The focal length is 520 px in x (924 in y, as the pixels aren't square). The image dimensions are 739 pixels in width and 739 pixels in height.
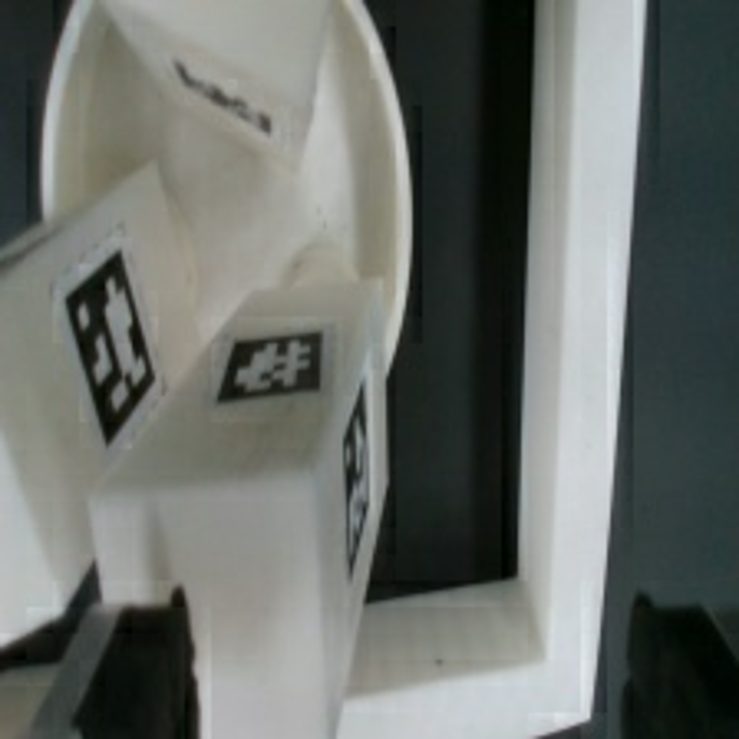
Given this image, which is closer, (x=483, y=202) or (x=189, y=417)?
(x=189, y=417)

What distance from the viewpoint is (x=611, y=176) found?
6.03 inches

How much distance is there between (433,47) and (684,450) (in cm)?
14.0

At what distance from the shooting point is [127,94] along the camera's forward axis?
155 millimetres

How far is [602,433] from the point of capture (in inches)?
6.73

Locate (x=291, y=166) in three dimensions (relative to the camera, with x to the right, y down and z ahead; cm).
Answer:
(-2.5, -3.3, 15.6)

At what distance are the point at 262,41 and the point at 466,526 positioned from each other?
0.507ft

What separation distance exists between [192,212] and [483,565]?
135 millimetres

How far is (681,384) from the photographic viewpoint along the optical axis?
8.20 inches

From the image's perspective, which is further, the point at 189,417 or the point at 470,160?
the point at 470,160

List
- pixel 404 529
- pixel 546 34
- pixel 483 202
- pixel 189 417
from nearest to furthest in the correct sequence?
pixel 189 417, pixel 546 34, pixel 483 202, pixel 404 529

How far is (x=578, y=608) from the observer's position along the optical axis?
18.6 cm

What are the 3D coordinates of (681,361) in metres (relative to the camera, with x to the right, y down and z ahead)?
(0.121, -0.001, 0.206)

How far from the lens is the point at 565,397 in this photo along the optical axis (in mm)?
167

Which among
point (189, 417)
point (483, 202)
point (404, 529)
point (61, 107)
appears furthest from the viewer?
point (404, 529)

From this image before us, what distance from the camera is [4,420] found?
0.292 feet

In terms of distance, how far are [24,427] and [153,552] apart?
3.0 centimetres

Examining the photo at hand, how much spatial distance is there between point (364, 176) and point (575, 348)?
73mm

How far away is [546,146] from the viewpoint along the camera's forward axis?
0.17 metres

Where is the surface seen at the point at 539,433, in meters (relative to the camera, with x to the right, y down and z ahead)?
(0.058, 0.014, 0.184)

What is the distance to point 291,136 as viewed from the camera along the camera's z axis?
0.11m

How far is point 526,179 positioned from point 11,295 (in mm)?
152
